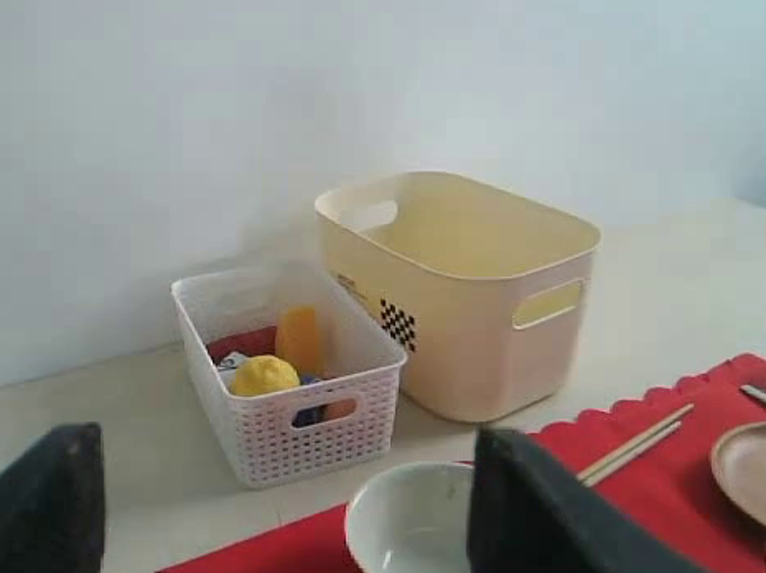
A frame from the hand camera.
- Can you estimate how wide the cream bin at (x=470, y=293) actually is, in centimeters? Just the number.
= 22.3
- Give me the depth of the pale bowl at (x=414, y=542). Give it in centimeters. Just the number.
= 54.2
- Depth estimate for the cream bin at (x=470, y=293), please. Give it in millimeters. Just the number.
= 614
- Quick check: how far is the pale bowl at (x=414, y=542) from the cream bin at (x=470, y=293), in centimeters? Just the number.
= 18.6
